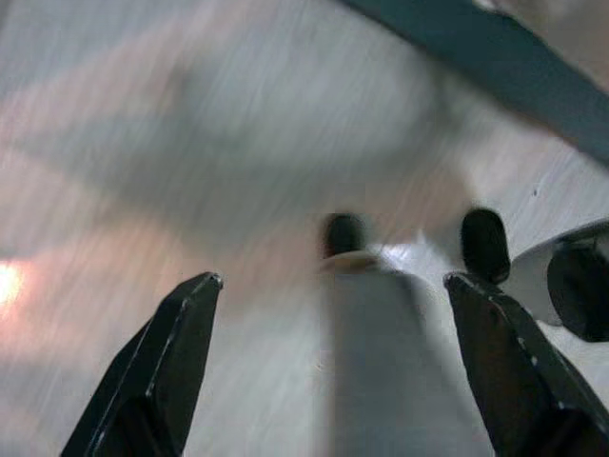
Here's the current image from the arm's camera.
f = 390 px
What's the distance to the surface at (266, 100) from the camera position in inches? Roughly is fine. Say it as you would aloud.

twenty-five inches

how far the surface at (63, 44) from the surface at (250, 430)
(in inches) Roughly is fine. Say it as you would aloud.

twenty-nine inches

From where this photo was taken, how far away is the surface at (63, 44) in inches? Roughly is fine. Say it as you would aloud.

twenty-five inches

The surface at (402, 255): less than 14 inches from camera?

no

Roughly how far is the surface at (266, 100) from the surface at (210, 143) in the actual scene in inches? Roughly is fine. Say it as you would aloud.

five inches

